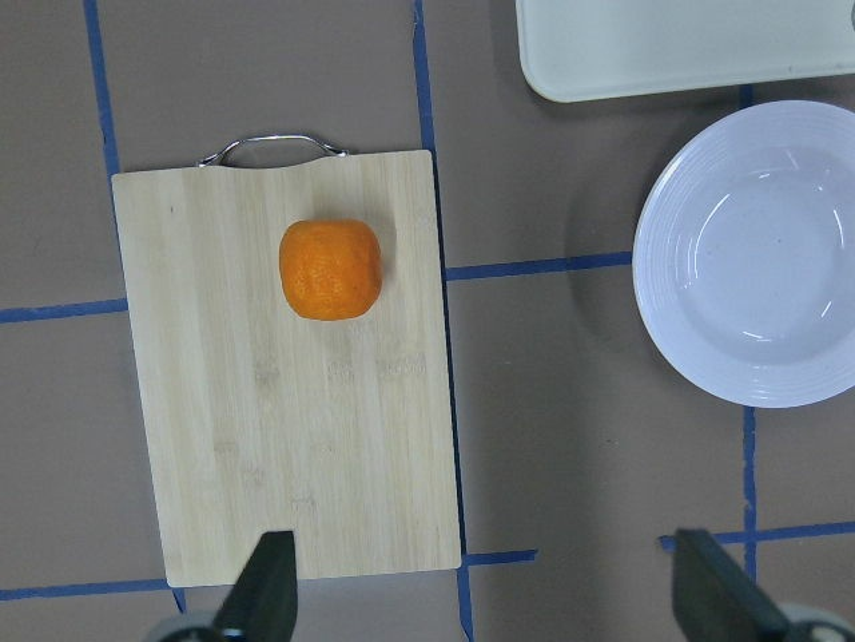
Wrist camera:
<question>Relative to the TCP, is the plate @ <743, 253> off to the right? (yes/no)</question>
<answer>yes</answer>
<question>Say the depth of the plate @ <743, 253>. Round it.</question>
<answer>47 centimetres</answer>
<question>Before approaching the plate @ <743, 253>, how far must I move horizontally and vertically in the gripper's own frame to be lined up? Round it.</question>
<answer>22 centimetres right and 7 centimetres up</answer>
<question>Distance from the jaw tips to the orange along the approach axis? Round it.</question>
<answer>25 centimetres</answer>
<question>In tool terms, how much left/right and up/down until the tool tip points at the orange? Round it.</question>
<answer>8 centimetres left and 7 centimetres up</answer>
